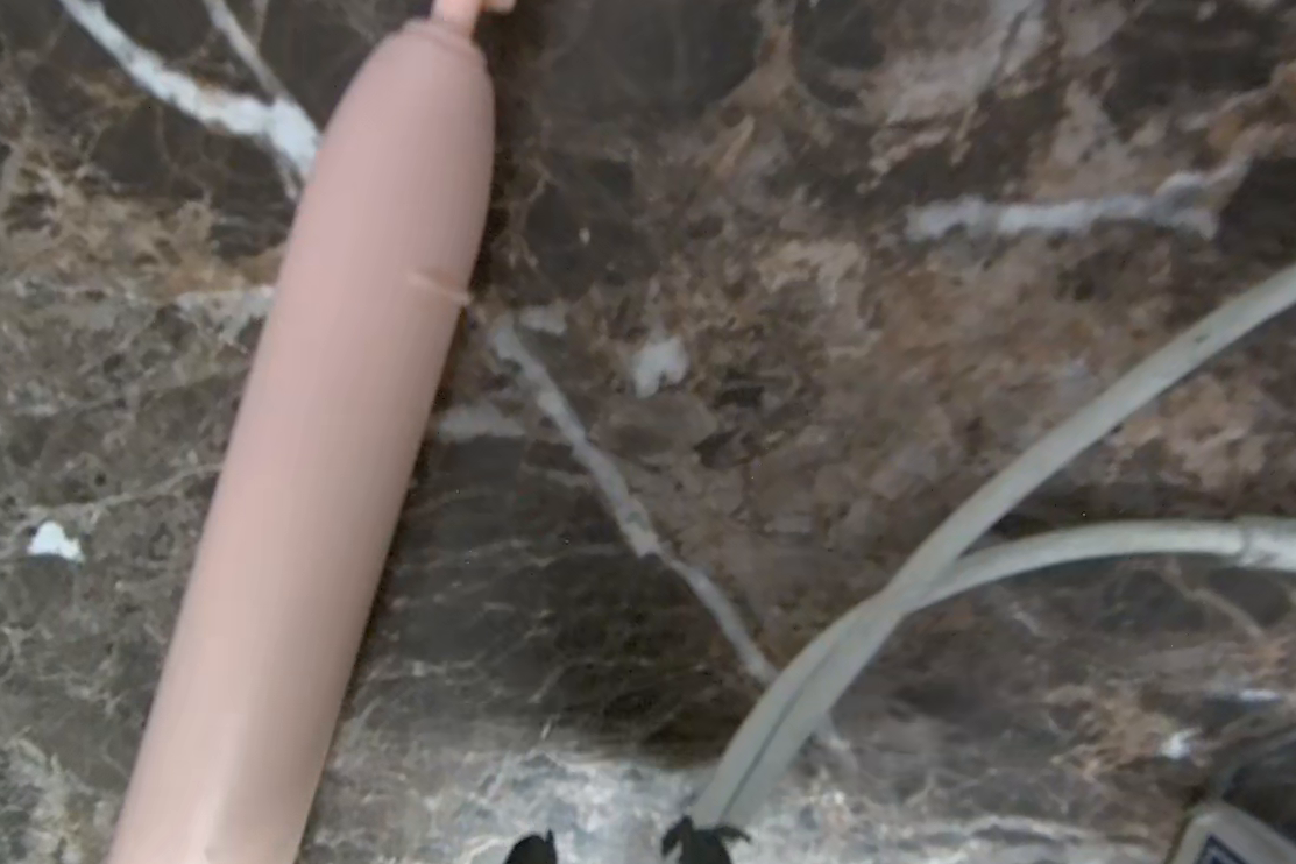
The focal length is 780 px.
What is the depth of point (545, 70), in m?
0.117
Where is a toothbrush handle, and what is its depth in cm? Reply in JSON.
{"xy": [389, 222], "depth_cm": 9.8}
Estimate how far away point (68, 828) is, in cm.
12.8
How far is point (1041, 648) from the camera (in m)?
0.113
